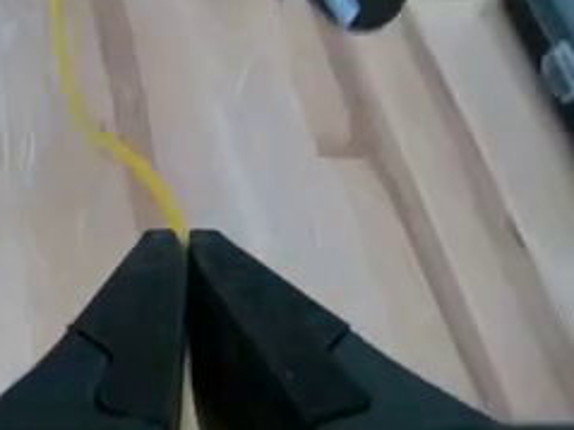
Operator: Point (174, 349) is how far from the camera?
Robot: 0.071 m
Operator: Depth of point (524, 371) from the viewer?
Robot: 0.329 m
Operator: For this image, is the camera closer to point (457, 73) or not, when compared with point (457, 383)?
Robot: no
Operator: In this photo, does point (87, 54) lie less than 0.6 m from the point the shot was taken from?
Robot: yes
